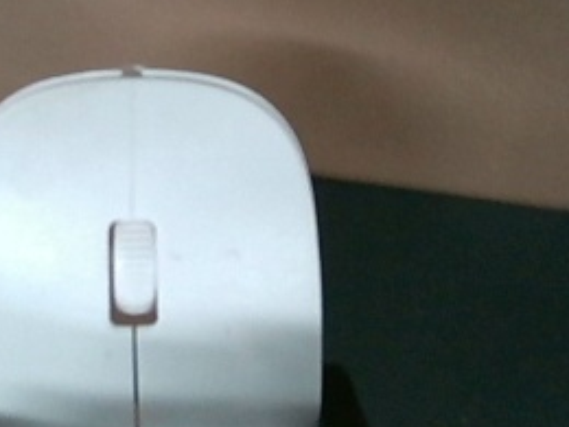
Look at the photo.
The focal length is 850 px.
Please report the distance between the lens and the spot at pixel 517,106. I need it in centimeters. A rough figure will do. Reply in plain English. Approximately 19 centimetres.
Along the viewing direction, how far away is the spot at pixel 410,165 (centimeters)? A rough figure will do. Reply in plain English. Estimated at 20 centimetres.
Is the spot at pixel 548,171 further away from the camera than the spot at pixel 47,93? Yep.
What's the depth to the spot at pixel 405,125 (centimeters)? A rough figure will do. Reply in plain English. The spot at pixel 405,125 sits about 20 centimetres away.
Looking at this photo, is the spot at pixel 506,187 or the spot at pixel 208,382 farther from where the picture was taken? Reply in plain English. The spot at pixel 506,187 lies farther out.
Not the pixel distance, the real one: how far is the spot at pixel 410,165 from the spot at pixel 405,125 (centimeters)? A rough figure will do. Reply in plain English. ~1 centimetre
